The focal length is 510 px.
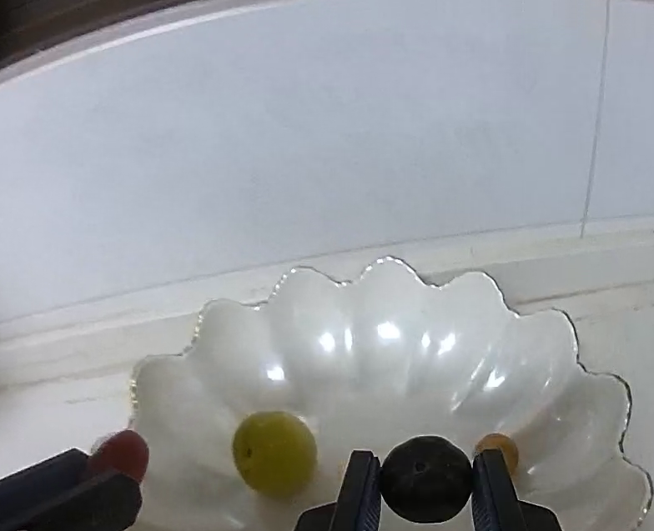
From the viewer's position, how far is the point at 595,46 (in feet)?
0.973

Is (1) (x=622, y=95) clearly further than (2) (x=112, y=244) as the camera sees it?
No

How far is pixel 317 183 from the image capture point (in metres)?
0.352

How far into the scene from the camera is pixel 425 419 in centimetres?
30.9

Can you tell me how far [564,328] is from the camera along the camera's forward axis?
272 millimetres

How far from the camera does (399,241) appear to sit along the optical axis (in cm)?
38.1

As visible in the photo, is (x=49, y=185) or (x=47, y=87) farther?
(x=49, y=185)

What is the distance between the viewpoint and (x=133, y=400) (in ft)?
0.935

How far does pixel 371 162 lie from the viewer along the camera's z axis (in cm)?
34.5

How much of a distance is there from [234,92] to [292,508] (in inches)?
9.96

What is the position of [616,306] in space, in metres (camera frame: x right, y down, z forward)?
(0.238, 0.030, 0.378)

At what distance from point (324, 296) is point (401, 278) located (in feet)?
0.174

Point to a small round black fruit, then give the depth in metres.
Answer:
(425,479), 0.106 metres

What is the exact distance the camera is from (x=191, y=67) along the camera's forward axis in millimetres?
301

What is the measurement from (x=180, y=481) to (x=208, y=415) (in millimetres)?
49

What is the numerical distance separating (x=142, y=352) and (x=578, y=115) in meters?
0.381

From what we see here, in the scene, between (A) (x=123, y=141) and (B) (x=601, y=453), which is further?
(A) (x=123, y=141)

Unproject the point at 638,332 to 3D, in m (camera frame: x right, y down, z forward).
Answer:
(0.244, 0.049, 0.350)
